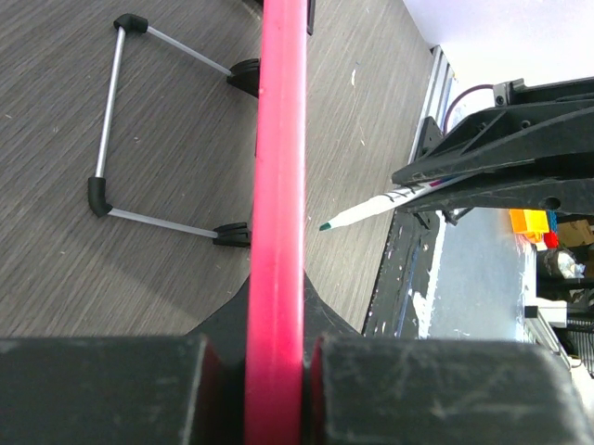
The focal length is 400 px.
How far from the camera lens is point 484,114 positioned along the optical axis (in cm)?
25.6

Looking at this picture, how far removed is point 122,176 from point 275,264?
24.5 cm

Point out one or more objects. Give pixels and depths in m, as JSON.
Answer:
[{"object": "marker", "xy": [366, 209], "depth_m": 0.231}]

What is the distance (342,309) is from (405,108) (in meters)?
0.36

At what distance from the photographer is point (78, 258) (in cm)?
24.2

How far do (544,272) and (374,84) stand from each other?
3165 mm

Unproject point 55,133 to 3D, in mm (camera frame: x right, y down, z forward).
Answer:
(-152, -56, 245)

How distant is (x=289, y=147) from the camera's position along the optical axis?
0.226ft

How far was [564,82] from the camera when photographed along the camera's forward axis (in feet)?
0.77

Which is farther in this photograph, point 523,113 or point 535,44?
point 535,44

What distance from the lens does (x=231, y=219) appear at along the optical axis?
337mm

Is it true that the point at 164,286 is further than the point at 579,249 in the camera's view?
No

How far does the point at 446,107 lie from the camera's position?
30.14 inches

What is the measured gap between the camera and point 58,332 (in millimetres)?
227

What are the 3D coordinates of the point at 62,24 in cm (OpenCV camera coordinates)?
(-15.7, -13.3, 26.1)

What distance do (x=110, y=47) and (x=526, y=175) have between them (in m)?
0.29

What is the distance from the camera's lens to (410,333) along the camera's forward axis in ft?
1.69

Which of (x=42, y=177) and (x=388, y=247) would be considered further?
(x=388, y=247)
